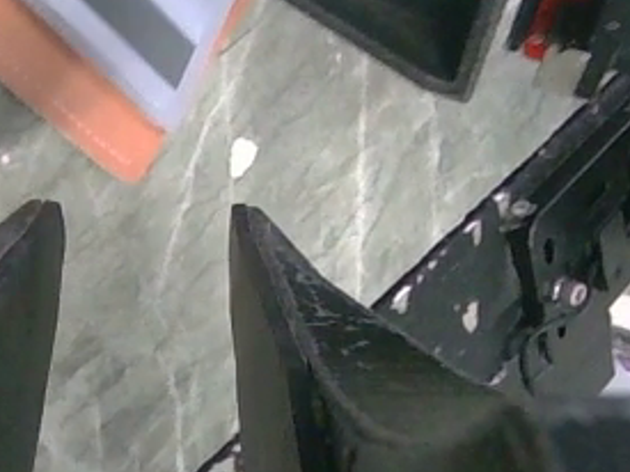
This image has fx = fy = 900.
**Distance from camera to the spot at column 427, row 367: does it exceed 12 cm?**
no

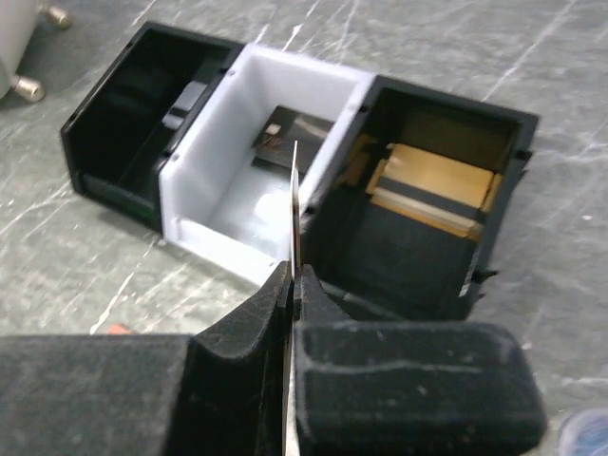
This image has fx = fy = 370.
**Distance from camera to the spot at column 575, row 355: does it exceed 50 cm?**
no

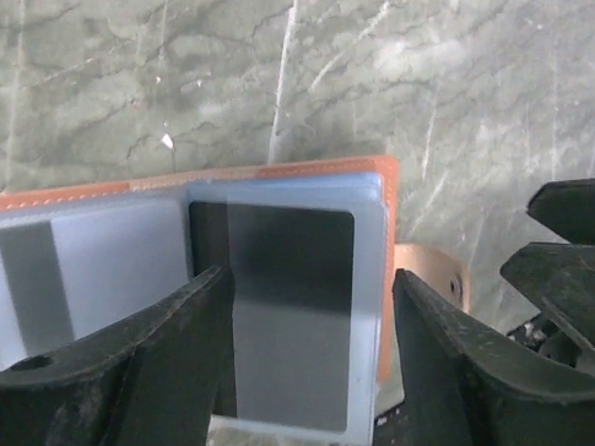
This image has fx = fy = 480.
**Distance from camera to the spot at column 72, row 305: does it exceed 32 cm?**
no

